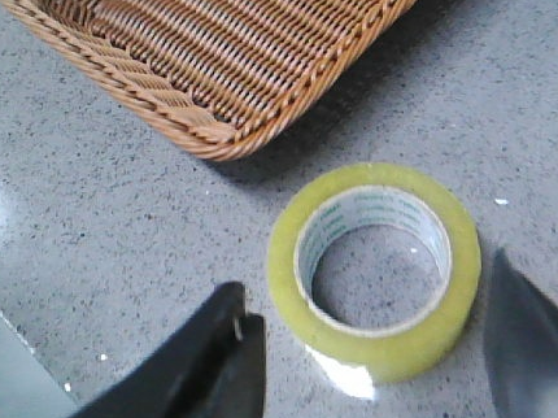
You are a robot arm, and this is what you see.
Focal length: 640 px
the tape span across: 11.0 centimeters
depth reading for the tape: 35.2 centimeters
